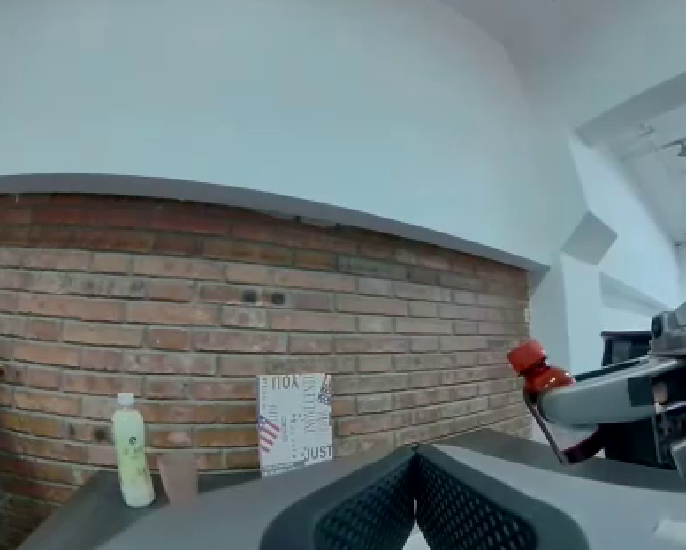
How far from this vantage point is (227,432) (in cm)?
62.3

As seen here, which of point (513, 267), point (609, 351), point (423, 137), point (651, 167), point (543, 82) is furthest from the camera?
point (651, 167)

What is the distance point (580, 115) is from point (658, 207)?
3.96m

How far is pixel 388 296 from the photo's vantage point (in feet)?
2.77

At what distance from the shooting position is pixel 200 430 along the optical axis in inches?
23.91

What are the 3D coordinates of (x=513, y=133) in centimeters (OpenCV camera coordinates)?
(80.4, -75.2, 110.0)

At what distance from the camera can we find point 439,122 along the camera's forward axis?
3.015 feet

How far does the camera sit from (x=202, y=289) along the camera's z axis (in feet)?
2.29

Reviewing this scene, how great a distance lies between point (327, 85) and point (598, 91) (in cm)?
133.2

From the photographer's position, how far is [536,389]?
0.524ft

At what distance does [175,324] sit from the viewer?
659 millimetres

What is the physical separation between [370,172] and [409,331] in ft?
1.67

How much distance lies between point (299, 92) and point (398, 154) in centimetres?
35.3

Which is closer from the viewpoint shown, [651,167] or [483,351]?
[483,351]

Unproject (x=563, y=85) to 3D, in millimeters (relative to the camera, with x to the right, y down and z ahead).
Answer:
(1132, -1143, 1031)

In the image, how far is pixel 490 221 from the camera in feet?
2.90

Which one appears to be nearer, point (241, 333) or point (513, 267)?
point (241, 333)

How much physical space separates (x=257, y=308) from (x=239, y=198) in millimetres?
283

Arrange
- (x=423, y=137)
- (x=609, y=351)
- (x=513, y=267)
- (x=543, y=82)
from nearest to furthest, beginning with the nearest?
1. (x=609, y=351)
2. (x=423, y=137)
3. (x=513, y=267)
4. (x=543, y=82)

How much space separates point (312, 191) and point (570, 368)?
1.16 metres

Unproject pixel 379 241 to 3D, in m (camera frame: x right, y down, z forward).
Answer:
(0.116, -0.112, 0.883)

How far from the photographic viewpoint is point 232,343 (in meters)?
0.69

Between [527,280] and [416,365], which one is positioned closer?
[416,365]
